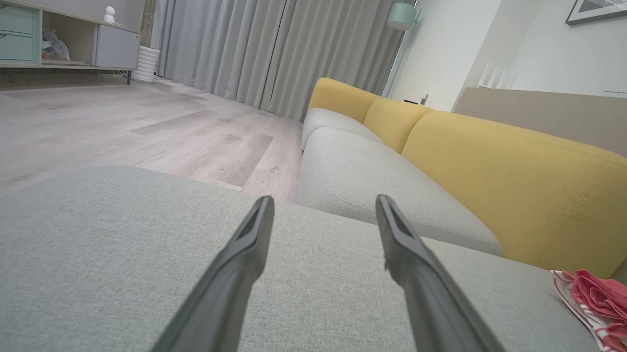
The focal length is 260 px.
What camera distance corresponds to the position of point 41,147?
1.043m

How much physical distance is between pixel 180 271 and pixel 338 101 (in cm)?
273.1

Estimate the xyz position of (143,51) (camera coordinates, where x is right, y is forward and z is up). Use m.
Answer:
(-1.698, 2.622, 1.247)

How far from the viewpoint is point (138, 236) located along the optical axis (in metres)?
0.264

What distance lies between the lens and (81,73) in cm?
233.7

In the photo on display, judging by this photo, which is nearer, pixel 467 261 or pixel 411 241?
pixel 411 241

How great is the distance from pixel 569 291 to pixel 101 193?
0.712m

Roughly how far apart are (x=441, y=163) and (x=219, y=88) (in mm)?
3161

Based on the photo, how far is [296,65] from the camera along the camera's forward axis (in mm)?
3453

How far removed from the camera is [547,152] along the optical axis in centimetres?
73.5

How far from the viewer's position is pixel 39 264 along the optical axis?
0.670ft

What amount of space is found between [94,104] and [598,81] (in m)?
2.826

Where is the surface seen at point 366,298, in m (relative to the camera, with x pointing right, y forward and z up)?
(0.056, 0.269, -0.130)

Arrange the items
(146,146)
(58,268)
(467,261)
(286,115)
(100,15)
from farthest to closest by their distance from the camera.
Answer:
1. (286,115)
2. (100,15)
3. (146,146)
4. (467,261)
5. (58,268)

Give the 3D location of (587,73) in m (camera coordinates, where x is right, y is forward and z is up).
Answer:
(1.358, 1.182, 0.510)

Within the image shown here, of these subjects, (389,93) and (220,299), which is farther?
(389,93)

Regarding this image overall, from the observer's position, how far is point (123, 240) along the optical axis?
0.832ft

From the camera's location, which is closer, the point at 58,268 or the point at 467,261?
the point at 58,268

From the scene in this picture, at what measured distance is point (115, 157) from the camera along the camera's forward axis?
1.164 m

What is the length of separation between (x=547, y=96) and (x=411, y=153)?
0.682 meters

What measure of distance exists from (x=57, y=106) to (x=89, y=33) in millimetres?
830

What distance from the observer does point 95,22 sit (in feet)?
6.184

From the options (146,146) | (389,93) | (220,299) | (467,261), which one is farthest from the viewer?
(389,93)
